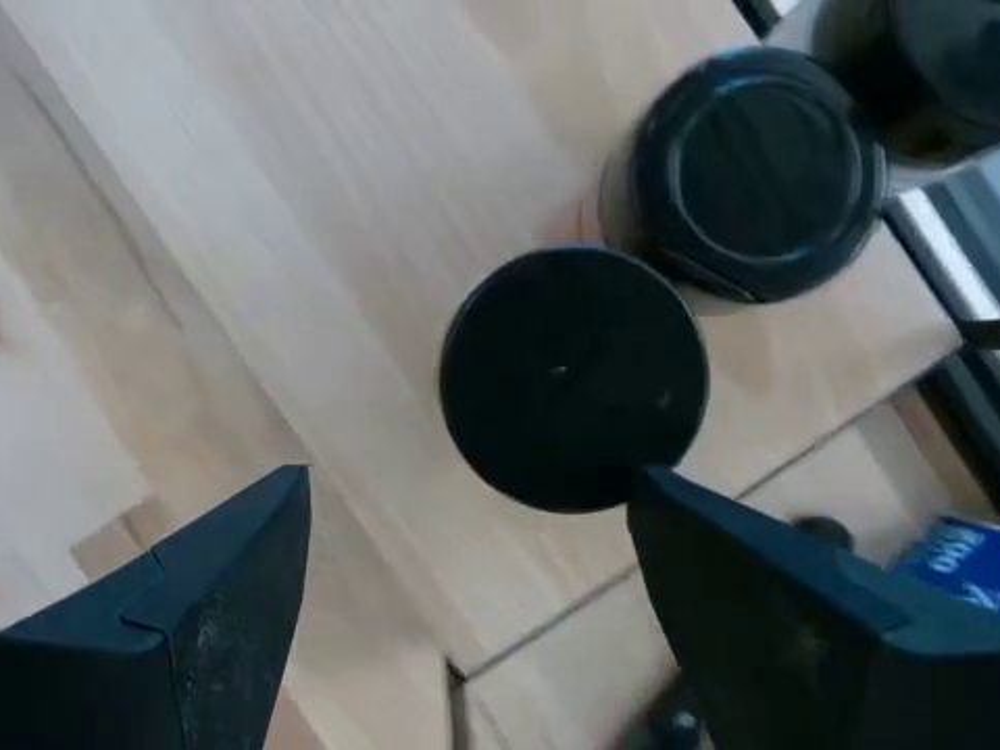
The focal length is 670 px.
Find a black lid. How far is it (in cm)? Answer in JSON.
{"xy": [576, 357], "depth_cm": 10.8}
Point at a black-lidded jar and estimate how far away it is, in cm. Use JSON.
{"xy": [946, 63], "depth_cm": 10.9}
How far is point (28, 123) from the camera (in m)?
0.267
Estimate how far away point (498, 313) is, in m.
0.109
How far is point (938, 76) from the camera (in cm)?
11.0
